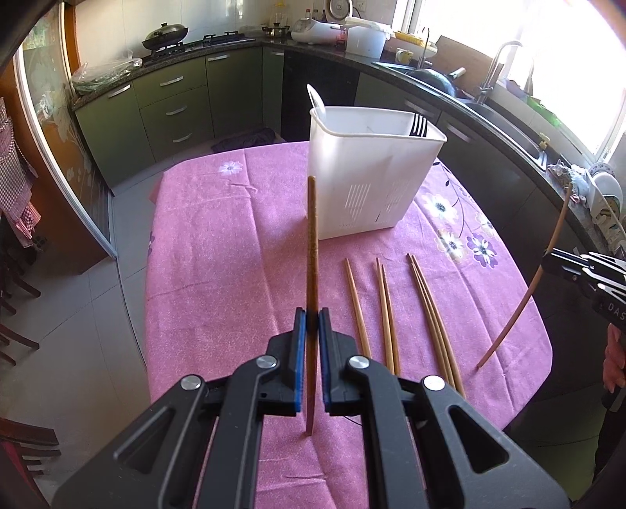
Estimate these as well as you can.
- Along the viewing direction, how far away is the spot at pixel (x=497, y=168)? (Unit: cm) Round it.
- 55 centimeters
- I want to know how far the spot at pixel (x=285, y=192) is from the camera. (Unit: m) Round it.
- 0.36 meters
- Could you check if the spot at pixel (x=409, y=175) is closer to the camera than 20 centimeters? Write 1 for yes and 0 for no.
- 0
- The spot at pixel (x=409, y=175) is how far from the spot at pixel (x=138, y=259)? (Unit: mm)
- 1308 millimeters
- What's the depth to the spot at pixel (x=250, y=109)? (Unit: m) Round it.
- 1.51 meters
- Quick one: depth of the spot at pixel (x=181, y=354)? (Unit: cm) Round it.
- 22 centimeters
